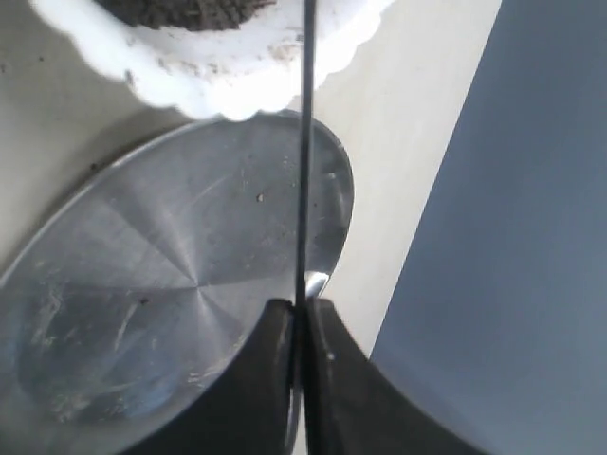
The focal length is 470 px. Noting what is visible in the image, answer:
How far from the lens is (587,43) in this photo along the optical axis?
0.503 metres

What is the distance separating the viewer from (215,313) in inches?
12.79

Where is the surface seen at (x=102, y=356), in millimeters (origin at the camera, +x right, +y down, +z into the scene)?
(-114, 86, 271)

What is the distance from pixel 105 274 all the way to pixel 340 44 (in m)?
0.169

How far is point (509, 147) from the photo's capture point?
1.924 feet

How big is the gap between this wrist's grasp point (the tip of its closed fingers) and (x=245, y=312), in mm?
238

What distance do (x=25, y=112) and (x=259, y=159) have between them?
4.96 inches

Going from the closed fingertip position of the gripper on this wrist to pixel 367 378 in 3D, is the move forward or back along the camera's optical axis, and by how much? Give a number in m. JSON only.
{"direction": "back", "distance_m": 0.040}

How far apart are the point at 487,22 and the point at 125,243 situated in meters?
0.324

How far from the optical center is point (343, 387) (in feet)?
0.253

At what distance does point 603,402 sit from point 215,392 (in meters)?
0.713

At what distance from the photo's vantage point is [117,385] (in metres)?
0.292

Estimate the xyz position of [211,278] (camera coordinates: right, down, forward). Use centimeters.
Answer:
(-5.8, 4.6, 30.3)

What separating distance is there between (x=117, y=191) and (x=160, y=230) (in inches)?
1.63

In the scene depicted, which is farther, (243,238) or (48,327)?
(243,238)

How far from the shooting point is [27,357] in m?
0.231

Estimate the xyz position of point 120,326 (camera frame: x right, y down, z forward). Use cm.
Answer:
(-10.3, 6.8, 26.8)

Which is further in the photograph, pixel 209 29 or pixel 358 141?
pixel 358 141

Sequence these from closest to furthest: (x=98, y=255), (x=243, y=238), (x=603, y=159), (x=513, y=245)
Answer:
1. (x=98, y=255)
2. (x=243, y=238)
3. (x=603, y=159)
4. (x=513, y=245)

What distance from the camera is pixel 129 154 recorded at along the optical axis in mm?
198

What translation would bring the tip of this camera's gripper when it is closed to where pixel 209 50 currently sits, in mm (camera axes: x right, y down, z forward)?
(-26, -76, 12)

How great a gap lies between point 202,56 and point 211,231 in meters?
0.163

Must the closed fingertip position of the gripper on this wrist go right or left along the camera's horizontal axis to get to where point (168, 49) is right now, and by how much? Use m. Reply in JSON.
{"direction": "left", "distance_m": 0.033}

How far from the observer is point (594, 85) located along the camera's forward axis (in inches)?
20.13

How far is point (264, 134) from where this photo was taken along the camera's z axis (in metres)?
0.262

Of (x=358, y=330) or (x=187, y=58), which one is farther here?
(x=358, y=330)

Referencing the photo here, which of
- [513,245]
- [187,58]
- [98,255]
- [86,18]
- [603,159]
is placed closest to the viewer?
[86,18]
